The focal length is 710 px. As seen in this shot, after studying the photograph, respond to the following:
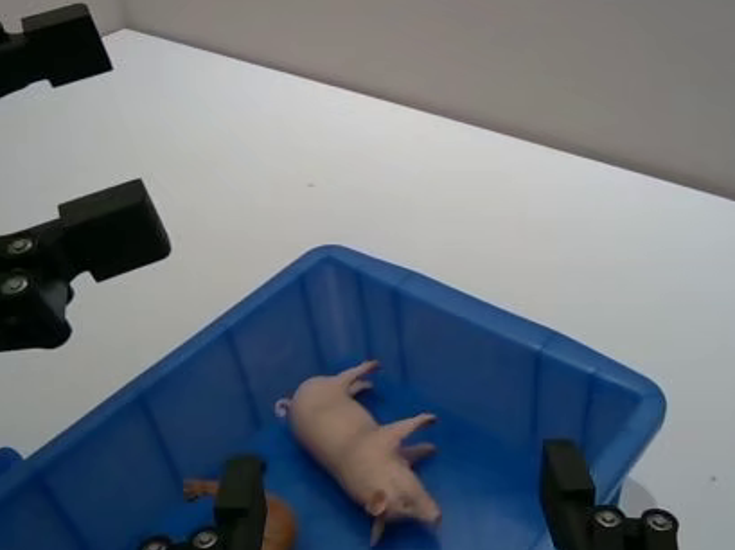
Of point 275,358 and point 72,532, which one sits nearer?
point 72,532

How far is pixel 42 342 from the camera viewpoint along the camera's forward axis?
0.15m

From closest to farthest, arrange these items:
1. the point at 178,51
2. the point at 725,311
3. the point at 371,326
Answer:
the point at 371,326
the point at 725,311
the point at 178,51

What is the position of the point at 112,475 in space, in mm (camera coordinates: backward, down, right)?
(-289, 82, -104)

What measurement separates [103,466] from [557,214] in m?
0.32

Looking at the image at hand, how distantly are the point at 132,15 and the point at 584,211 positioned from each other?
645mm

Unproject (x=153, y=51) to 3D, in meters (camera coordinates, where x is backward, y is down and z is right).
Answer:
(-0.798, -0.250, -0.239)

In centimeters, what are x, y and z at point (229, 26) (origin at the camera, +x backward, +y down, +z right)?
(-75.2, -26.2, -14.5)

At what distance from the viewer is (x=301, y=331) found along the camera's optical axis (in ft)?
1.15

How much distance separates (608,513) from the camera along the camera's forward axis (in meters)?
0.15

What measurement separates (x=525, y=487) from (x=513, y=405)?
3.7 cm

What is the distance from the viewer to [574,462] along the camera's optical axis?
6.40 inches

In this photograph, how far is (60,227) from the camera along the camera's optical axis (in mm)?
151

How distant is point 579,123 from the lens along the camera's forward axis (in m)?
0.53

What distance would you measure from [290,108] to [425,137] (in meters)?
0.14

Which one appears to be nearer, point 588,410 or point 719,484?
point 588,410

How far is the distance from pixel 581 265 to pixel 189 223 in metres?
0.28

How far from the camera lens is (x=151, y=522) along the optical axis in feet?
1.02

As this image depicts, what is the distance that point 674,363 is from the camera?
1.178 ft

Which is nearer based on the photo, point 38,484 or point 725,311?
point 38,484

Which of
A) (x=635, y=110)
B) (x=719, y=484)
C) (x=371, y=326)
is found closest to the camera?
(x=719, y=484)

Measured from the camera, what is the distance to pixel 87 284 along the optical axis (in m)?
0.47

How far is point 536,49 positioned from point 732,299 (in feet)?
0.76
